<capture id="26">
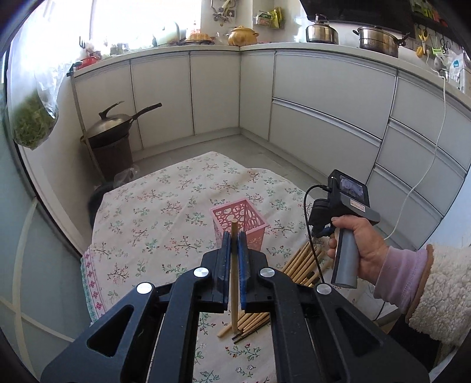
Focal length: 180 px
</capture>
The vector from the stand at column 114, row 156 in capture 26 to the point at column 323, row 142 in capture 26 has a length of 113.8cm.
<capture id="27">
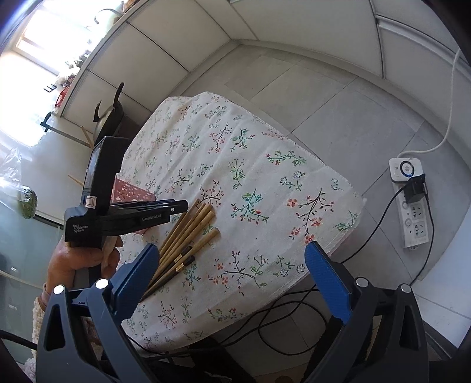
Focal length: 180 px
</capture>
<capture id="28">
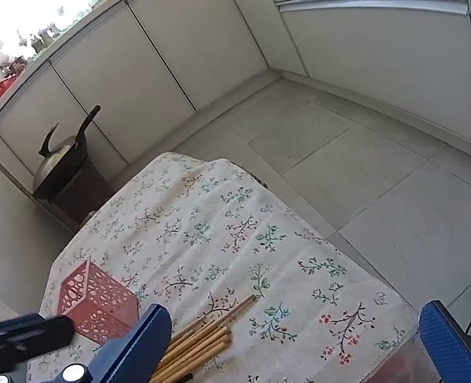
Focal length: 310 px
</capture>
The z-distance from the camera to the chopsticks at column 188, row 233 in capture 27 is 27.1cm.
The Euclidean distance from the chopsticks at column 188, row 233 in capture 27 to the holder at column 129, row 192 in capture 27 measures 15.2cm.
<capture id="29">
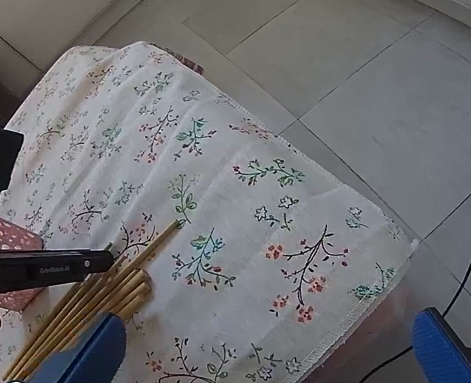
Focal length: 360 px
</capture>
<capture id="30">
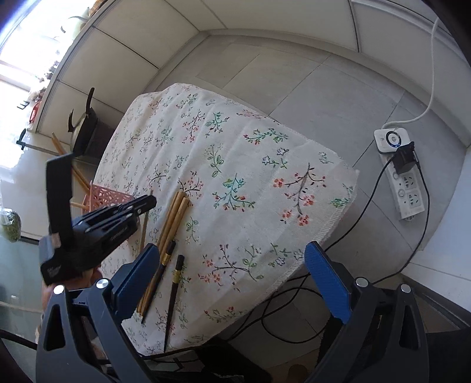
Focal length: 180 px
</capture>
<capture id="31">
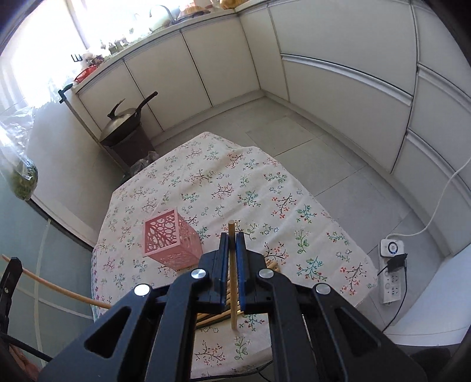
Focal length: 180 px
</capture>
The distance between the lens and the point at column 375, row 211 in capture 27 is 33.5cm.
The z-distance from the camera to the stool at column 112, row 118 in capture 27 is 82.3cm.
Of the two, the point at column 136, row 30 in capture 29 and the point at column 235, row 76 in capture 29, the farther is the point at column 136, row 30 in capture 29.
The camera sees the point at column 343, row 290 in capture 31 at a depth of 22.5cm.
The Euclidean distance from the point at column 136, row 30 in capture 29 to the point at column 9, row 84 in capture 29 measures 54.9cm.
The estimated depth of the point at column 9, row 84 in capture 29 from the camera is 114.2cm.
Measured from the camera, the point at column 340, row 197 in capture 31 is 61.2cm away.
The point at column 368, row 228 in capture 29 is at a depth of 21.6cm.
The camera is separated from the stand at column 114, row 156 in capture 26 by 82.5cm.
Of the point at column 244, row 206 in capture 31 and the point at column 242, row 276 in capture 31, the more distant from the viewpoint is the point at column 244, row 206 in capture 31.
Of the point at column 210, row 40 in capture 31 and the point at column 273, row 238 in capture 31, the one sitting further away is the point at column 210, row 40 in capture 31.
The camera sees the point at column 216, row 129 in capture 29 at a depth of 29.9cm.
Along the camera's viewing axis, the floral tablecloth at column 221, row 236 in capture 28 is 42.6cm out.
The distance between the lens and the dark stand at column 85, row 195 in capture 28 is 114.9cm.
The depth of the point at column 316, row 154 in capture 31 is 78.5cm.
